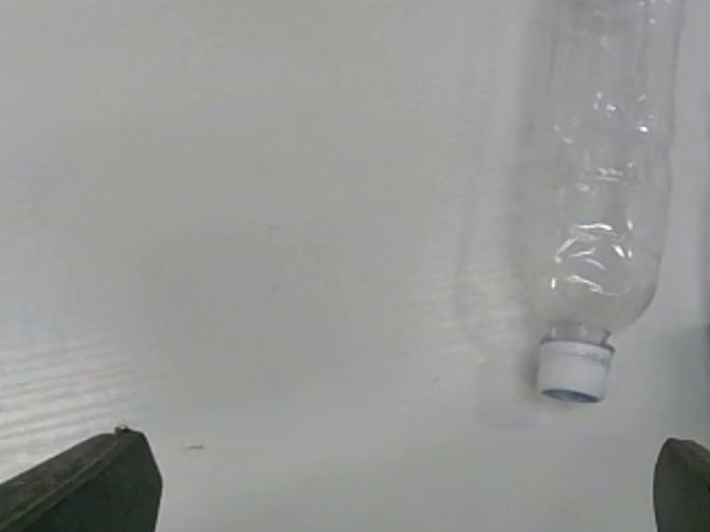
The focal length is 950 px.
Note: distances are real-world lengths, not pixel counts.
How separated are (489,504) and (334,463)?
2.92 inches

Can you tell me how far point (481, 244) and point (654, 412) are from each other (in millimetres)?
119

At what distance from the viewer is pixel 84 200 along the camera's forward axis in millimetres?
389

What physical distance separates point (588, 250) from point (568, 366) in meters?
0.05

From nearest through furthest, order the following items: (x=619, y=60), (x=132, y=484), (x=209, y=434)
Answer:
1. (x=132, y=484)
2. (x=209, y=434)
3. (x=619, y=60)

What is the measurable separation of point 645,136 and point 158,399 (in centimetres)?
23.7

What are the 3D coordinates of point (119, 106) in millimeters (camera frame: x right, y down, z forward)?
(-95, -64, 403)

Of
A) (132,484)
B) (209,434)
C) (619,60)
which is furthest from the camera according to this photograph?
(619,60)

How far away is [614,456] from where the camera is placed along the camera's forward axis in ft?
1.43

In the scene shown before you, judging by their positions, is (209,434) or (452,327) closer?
(209,434)

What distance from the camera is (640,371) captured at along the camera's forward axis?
17.84 inches

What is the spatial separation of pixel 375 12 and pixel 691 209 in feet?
0.62

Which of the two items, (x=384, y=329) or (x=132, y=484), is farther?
(x=384, y=329)

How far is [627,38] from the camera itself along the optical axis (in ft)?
1.39

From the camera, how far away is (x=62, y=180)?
38.8 centimetres

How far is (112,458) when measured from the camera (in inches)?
5.20

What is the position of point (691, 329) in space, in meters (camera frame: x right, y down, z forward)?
(0.171, 0.032, 0.468)

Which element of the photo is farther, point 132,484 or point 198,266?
point 198,266

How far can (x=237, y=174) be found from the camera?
412mm

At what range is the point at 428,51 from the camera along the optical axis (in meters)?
0.46

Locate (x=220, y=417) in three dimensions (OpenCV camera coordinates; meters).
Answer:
(-0.053, 0.061, 0.384)

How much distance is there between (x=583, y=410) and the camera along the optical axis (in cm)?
43.8

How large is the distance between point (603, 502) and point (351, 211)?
0.584 ft
